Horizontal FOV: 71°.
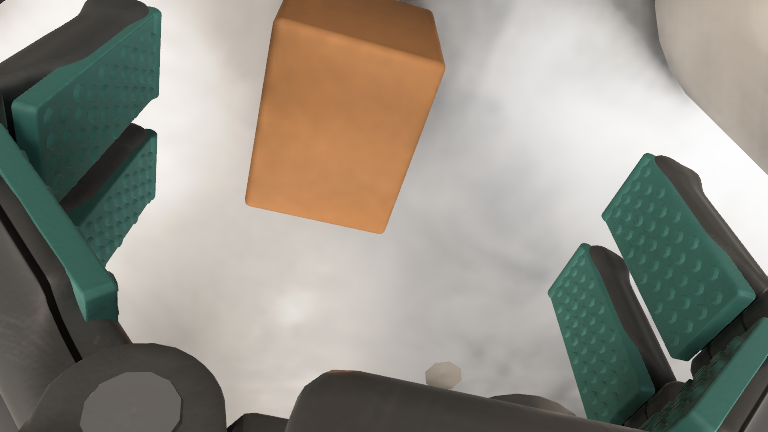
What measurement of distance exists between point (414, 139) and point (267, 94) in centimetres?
4.2

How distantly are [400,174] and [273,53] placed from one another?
0.161 feet

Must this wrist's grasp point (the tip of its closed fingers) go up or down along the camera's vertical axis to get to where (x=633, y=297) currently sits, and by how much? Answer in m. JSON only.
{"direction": "down", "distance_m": 0.031}

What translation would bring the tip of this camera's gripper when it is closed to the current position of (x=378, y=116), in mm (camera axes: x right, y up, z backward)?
(-2, 16, -11)

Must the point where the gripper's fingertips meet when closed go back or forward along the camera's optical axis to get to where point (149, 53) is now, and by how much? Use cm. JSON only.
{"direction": "back", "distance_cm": 2.3}

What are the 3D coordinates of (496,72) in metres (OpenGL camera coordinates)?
(0.039, 0.050, -0.187)

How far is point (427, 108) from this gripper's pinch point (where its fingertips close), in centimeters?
2.4

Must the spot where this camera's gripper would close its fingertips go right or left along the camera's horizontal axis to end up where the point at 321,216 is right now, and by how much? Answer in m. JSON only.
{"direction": "left", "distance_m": 0.020}

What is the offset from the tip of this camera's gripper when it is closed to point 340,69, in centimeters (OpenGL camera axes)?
(-1.2, 2.7, -0.3)

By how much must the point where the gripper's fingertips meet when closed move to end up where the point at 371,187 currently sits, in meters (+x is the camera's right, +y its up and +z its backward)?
(-0.005, -0.002, -0.026)

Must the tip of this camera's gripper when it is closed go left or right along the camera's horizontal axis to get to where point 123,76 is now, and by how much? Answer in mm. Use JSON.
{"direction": "left", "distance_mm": 50}

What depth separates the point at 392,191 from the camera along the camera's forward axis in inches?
6.40

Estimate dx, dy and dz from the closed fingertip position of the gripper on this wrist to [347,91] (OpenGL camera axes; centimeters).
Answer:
(-1.1, 2.2, -0.7)

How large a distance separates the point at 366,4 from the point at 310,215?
6.5 cm

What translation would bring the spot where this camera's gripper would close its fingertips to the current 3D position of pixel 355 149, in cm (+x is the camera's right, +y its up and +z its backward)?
(-0.9, 0.8, -1.8)

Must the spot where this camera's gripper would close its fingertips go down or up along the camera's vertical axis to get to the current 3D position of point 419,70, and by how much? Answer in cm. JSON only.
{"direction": "up", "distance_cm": 2.7}

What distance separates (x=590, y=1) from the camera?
172mm

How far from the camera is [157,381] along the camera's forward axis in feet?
0.163

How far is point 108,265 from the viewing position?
242mm

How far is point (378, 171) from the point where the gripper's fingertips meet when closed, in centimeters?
2.3
